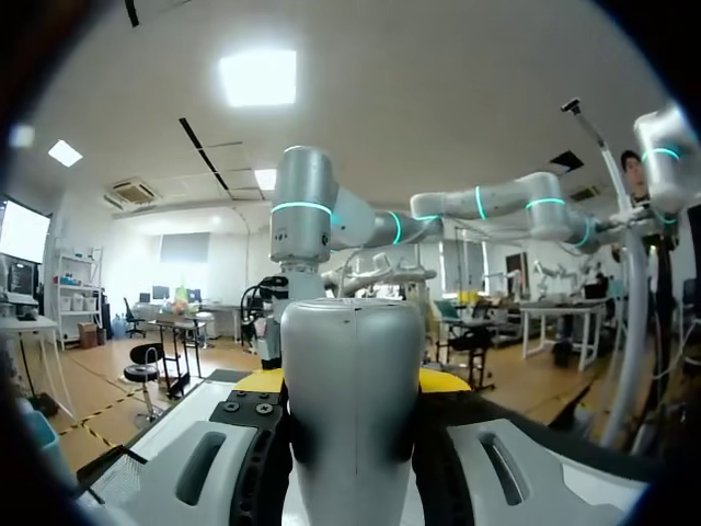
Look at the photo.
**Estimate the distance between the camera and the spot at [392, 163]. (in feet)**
~9.0 feet

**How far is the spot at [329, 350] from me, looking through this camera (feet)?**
~0.2 feet

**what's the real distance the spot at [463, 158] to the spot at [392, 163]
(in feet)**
~3.1 feet

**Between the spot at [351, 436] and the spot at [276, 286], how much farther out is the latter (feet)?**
~0.8 feet

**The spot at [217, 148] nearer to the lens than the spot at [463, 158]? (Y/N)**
Y

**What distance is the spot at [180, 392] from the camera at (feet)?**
~4.9 feet

